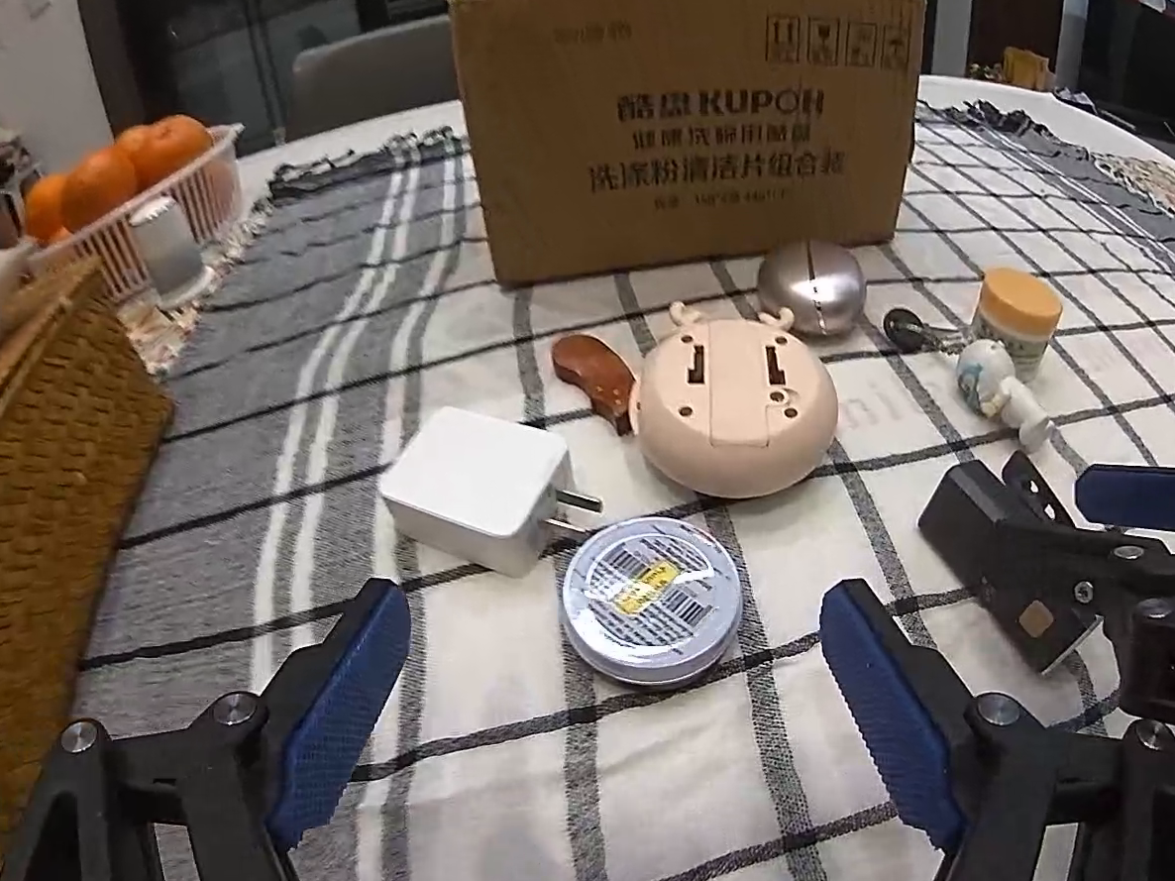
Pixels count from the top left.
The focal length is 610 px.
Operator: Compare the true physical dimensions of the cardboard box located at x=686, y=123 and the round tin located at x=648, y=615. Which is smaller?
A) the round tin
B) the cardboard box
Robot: A
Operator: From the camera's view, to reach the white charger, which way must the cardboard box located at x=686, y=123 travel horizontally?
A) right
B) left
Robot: B
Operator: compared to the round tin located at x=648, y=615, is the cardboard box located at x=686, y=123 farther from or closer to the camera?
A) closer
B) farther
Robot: B
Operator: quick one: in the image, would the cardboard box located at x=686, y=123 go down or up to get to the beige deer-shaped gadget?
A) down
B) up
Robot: A
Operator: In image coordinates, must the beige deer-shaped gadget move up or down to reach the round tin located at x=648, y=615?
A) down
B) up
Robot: A
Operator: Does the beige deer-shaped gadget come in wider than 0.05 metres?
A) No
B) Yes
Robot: B
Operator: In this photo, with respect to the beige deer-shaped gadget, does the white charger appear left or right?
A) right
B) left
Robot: B
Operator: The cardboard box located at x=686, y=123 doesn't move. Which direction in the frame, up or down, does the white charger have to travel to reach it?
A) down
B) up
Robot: B
